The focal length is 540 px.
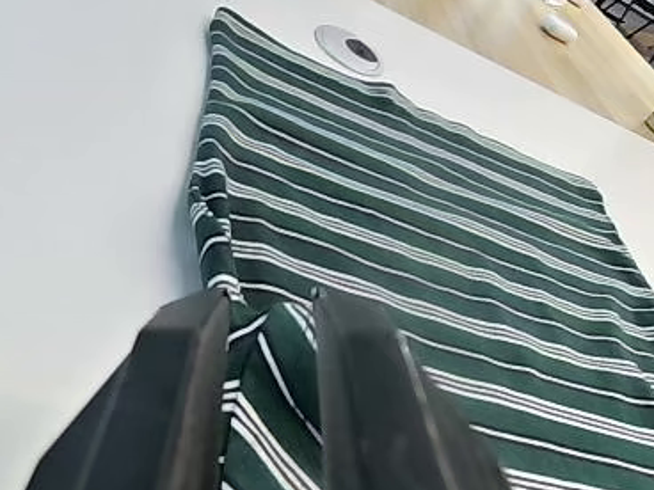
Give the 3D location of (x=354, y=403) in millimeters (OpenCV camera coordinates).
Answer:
(3, 20, 67)

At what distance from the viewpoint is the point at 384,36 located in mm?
457

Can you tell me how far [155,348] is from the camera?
72 mm

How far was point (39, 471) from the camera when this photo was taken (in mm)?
57

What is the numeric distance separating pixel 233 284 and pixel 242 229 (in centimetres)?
3.4

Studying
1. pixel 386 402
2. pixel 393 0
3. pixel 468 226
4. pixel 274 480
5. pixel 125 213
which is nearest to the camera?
pixel 386 402

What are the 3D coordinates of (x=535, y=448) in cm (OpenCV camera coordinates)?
(8.3, 8.2, 23.1)

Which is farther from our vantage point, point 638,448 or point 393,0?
point 393,0

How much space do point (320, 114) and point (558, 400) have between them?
0.645 feet

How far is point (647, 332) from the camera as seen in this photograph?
0.35 metres

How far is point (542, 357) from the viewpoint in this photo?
10.86 inches

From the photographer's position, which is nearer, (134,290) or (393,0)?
(134,290)

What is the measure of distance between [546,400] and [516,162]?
0.21m

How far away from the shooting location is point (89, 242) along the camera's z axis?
0.19 meters

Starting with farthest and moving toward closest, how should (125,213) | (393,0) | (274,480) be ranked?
(393,0), (125,213), (274,480)

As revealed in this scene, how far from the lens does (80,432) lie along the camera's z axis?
6.0 cm

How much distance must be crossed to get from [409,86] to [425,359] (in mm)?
252

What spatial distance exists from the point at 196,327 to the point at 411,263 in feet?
0.68

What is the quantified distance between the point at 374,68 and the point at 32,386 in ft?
1.09

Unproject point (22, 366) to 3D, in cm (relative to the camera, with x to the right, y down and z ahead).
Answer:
(-9.2, 3.7, 15.3)

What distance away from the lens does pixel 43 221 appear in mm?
186

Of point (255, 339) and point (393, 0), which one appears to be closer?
point (255, 339)

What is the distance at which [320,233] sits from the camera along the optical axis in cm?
25.2
